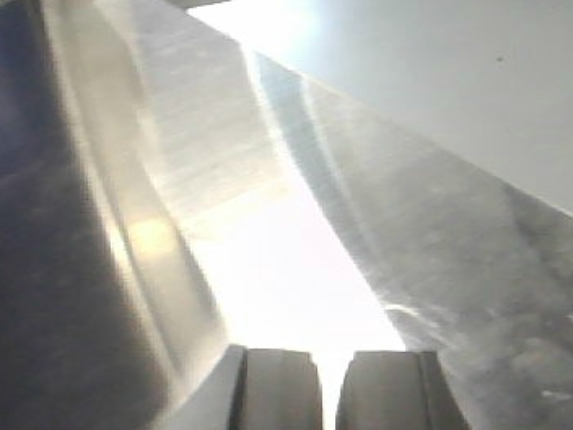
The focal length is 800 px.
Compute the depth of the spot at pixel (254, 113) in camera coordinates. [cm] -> 44.0
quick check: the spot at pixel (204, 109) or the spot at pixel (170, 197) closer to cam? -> spot at pixel (170, 197)
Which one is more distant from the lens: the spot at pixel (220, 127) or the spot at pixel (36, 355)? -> spot at pixel (220, 127)
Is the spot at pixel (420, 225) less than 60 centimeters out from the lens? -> Yes.
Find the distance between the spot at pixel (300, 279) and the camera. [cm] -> 32.4
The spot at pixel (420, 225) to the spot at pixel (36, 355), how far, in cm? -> 16.2
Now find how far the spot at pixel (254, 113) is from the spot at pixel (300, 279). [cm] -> 14.3
